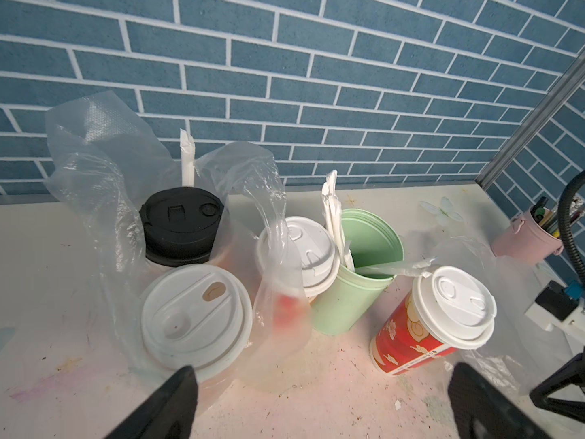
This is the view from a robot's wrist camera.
(1) If the image is rotated 180 degrees, which side of the mint-green cylinder located at (341, 304) does the white-lidded red cup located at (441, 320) end up on: right or left? Answer in JSON.
Solution: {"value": "left"}
(2) In a mirrored copy of the camera image, which side of the white-lidded red cup would the mint-green cylinder located at (341, 304) appear on: left or right? Answer in JSON.
Solution: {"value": "right"}
